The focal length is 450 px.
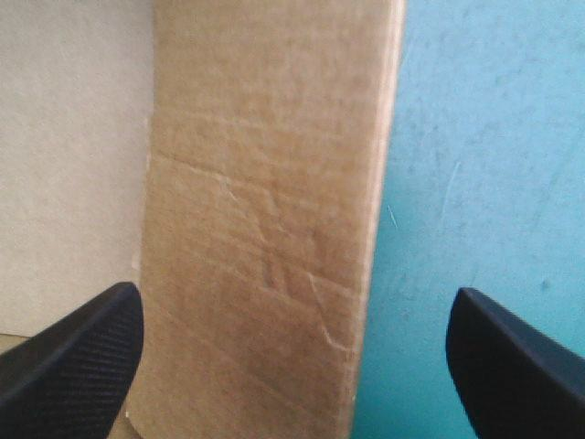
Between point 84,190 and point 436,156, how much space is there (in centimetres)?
16.3

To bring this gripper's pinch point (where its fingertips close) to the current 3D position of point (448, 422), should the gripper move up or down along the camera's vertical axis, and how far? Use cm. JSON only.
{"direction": "down", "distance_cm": 7.7}

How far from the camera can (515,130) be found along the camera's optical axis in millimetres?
196

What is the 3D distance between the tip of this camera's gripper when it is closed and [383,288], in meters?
0.100

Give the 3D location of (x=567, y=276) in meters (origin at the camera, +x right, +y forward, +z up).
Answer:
(0.124, 0.205, -0.035)

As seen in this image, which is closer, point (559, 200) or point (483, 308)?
point (483, 308)

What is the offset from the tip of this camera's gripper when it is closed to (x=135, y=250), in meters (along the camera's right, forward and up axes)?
(-0.076, 0.096, 0.007)

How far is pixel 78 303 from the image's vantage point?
0.224m

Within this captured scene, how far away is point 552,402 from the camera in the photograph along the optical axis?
0.078m

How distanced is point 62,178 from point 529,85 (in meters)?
0.213

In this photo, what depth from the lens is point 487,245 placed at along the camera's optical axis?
206 mm

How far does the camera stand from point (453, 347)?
0.118m

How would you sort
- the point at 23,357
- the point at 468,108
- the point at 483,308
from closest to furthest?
the point at 23,357
the point at 483,308
the point at 468,108

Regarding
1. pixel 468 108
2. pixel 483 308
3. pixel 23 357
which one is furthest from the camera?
pixel 468 108

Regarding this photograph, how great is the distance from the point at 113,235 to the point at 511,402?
0.182 m

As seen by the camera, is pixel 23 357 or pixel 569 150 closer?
pixel 23 357

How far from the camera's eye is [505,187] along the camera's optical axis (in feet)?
0.659

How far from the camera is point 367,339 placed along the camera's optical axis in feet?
0.713

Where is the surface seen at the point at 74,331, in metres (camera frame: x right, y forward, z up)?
(-0.043, 0.091, -0.027)

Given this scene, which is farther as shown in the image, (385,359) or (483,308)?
(385,359)

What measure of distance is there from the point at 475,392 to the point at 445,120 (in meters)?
0.124

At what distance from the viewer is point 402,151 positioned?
0.661 feet

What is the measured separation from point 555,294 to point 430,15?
13.6 centimetres

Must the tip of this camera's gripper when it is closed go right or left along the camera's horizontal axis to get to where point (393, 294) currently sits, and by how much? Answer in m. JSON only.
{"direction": "right", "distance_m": 0.047}

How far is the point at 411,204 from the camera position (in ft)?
0.673

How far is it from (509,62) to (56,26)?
19.6cm

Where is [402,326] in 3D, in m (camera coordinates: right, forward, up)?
(0.053, 0.215, -0.061)
